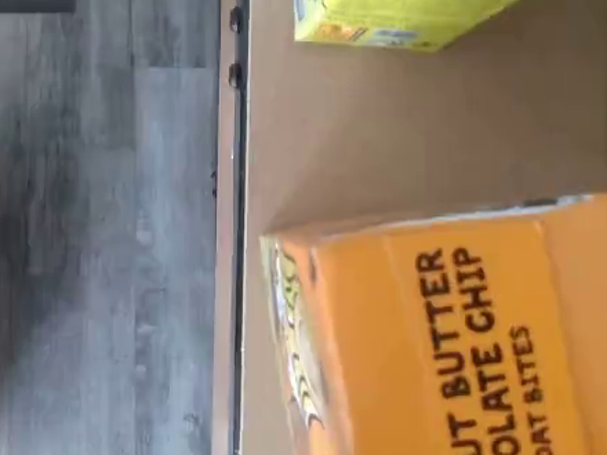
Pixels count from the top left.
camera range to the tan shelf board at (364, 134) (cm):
27.9
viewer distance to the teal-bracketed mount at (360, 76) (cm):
no teal-bracketed mount visible
